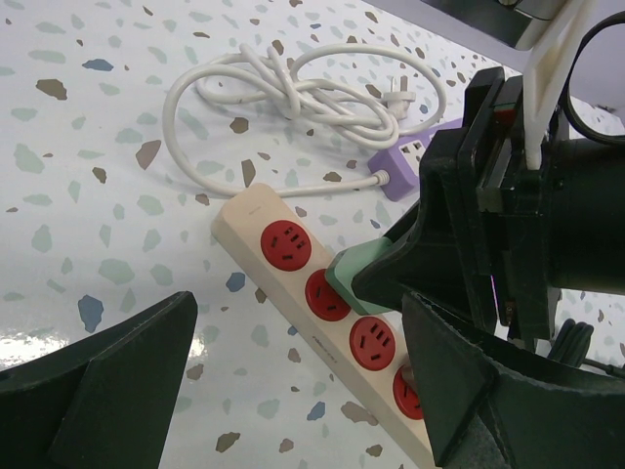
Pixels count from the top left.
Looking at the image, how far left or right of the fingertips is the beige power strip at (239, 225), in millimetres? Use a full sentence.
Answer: Measured left/right from the fingertips, the beige power strip at (239, 225) sits 43 millimetres to the left.
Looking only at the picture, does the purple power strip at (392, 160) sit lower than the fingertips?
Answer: No.
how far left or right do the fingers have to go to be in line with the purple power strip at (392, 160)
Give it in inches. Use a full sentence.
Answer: The side offset from the fingertips to the purple power strip at (392, 160) works out to 3 inches to the right.
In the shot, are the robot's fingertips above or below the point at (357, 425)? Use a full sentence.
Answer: The robot's fingertips appear above the point at (357, 425) in the shot.
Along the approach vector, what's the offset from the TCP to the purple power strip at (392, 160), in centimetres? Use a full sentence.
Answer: Moving straight along its axis, the tool tip reaches the level of the purple power strip at (392, 160) after 20 centimetres.
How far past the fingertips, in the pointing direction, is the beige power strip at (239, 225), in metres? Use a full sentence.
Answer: The approach depth from the fingertips to the beige power strip at (239, 225) is about 0.09 metres.
